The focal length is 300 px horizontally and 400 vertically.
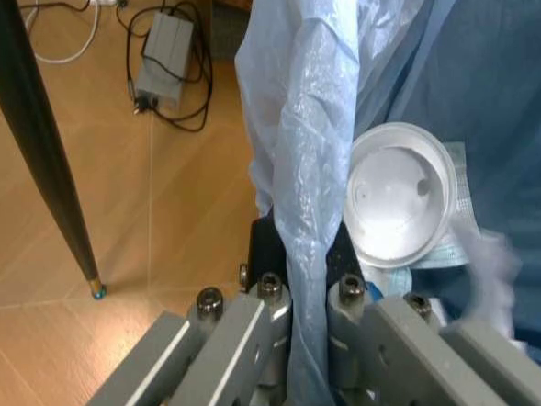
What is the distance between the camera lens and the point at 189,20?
110.4cm

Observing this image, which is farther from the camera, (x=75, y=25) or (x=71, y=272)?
(x=75, y=25)

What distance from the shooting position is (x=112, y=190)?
86.5cm

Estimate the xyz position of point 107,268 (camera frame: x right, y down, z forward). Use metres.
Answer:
(-0.433, 0.132, 0.797)

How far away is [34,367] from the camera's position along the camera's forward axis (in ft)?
2.282

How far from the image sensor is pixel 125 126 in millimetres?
935

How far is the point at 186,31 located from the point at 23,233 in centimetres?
67.0

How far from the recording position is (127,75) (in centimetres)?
99.3

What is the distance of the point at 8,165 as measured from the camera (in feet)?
2.713

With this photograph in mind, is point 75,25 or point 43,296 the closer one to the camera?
point 43,296

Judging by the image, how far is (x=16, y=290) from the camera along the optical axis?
0.737 metres

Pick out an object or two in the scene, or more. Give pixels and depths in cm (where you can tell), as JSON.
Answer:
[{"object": "white lid", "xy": [401, 197]}, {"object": "black table leg", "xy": [41, 144], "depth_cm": 38.1}, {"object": "bag wall", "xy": [303, 174]}]

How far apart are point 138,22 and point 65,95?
315 millimetres

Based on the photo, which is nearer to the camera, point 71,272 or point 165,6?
point 71,272

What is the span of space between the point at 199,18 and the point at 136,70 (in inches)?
11.08

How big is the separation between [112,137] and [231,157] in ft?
1.199

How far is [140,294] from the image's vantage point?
79.5 cm

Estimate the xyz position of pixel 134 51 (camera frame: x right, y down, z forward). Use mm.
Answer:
(-462, -386, 1026)
